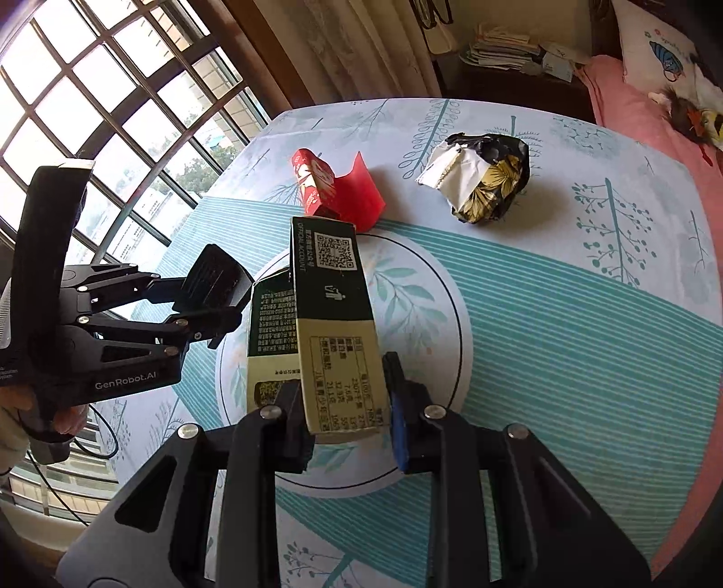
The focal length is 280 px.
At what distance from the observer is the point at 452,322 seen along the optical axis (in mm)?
163

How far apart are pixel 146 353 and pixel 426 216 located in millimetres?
209

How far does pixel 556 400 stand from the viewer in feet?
0.378

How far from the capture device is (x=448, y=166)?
17.1 centimetres

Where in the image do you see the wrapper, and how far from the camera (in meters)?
(483, 180), 0.160 meters

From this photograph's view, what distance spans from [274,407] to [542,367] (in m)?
0.142

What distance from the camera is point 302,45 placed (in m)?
0.572

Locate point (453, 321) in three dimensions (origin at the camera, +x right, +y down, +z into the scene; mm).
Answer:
(61, 24, 163)

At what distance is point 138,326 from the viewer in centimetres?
11.6

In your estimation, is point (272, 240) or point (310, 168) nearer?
point (310, 168)

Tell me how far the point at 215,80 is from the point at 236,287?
71.1cm

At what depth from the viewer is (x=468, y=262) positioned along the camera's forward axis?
0.177 metres

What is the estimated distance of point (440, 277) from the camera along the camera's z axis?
180 millimetres

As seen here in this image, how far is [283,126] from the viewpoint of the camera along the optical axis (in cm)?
41.1

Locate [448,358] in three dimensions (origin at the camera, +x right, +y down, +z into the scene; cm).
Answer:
(5.5, 4.5, 15.3)

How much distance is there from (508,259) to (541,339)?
0.059 metres

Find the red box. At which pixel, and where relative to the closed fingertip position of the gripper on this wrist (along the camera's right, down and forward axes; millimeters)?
[321, 190], offset (-26, -106, 73)

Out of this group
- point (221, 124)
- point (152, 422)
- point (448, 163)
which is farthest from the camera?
point (221, 124)

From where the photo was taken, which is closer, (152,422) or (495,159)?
(495,159)
